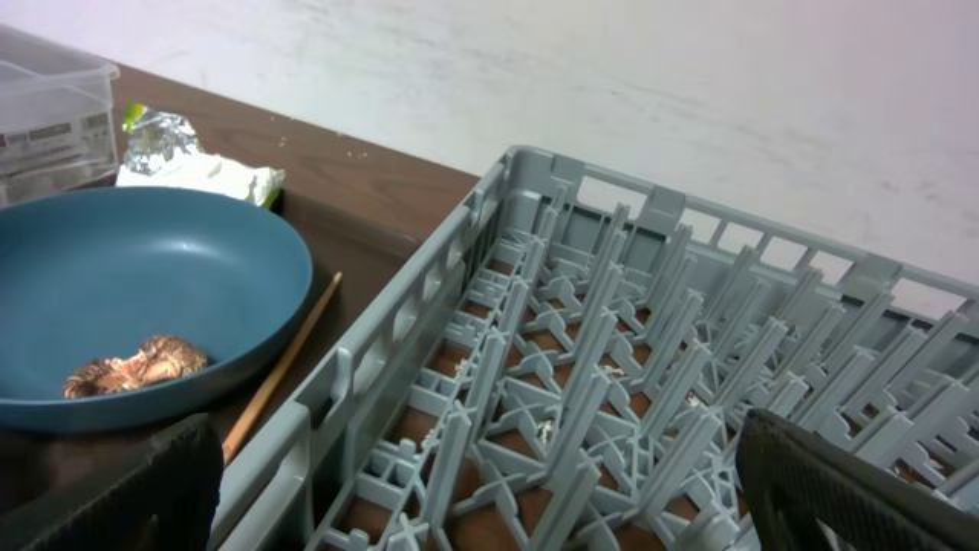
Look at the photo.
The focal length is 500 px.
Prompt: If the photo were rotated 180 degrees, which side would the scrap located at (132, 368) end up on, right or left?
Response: right

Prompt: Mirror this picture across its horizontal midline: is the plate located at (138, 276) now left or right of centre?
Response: left

